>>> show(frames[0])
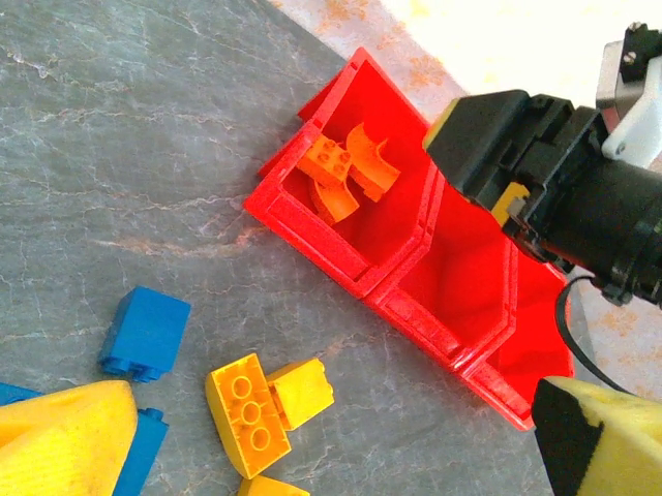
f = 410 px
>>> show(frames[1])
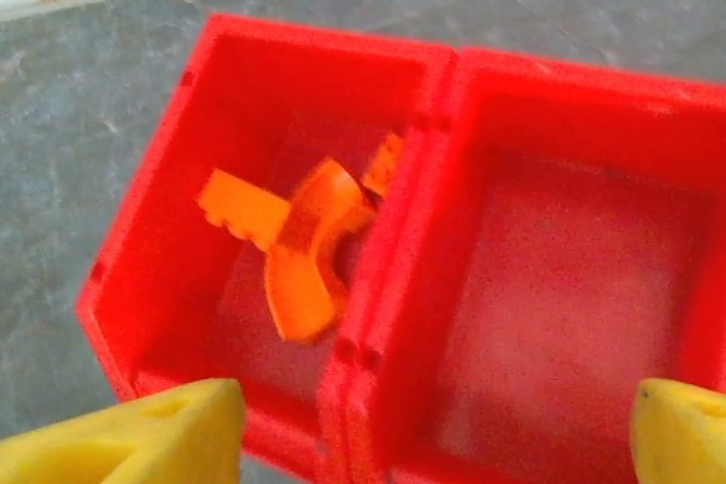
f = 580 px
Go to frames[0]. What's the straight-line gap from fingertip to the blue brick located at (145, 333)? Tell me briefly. From the fingertips, the distance to the blue brick located at (145, 333) comes to 15.1 centimeters.
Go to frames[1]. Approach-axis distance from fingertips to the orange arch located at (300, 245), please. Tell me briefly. The approach-axis offset between the TCP and the orange arch located at (300, 245) is 16.1 centimeters.
